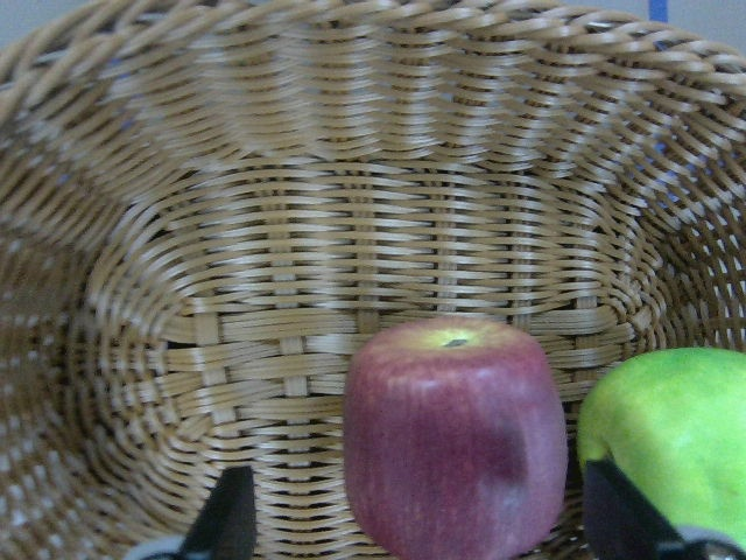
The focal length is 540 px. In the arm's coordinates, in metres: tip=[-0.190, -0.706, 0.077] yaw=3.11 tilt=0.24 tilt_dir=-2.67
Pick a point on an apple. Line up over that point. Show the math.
Apple: pixel (457, 436)
Where the gripper would land: (411, 470)
Error right in the image ≈ 0.014 m
Error up in the image ≈ 0.010 m
Image right, in the arm's axes = (cos(yaw), sin(yaw)) = (cos(3.11), sin(3.11)) = (-1.000, 0.032)
Image up, in the arm's axes = (-sin(yaw), cos(yaw)) = (-0.032, -1.000)
Move = error right · image right + error up · image up = 0.014 · (-1.000, 0.032) + 0.010 · (-0.032, -1.000) = (-0.014, -0.010) m
Goal = tip + move = (-0.190, -0.706) + (-0.014, -0.010) = (-0.204, -0.716) m
Length of the move = √((-0.014)² + (-0.010)²) = 0.017 m
Lined up before the move (within 0.02 m)? 0.017 < 0.02, so yes
